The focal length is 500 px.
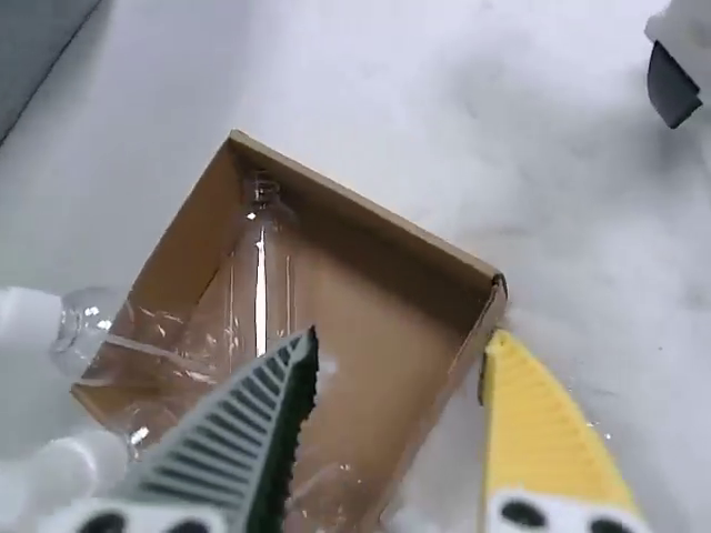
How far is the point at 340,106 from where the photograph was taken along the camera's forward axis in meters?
0.322

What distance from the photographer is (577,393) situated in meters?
0.228

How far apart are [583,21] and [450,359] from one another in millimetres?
205

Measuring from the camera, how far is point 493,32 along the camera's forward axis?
0.302m

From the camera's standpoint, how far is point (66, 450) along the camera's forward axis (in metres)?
0.310

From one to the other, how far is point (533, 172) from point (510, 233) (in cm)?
3.6

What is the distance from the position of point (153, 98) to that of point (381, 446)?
0.305m

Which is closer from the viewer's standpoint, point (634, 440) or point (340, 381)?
point (634, 440)

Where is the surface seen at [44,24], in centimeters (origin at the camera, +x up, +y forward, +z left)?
(17.3, 35.8, 22.3)

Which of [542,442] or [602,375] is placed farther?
[602,375]

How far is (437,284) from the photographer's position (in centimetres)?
26.2

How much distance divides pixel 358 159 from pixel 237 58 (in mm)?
138

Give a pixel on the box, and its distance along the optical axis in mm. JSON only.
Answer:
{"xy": [367, 212], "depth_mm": 244}

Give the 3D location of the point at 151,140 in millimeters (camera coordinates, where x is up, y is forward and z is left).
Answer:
(93, 370, 151)

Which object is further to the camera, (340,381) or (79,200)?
(79,200)

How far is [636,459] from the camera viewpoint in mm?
213

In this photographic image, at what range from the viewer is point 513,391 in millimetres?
107

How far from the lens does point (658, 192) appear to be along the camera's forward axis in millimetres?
243
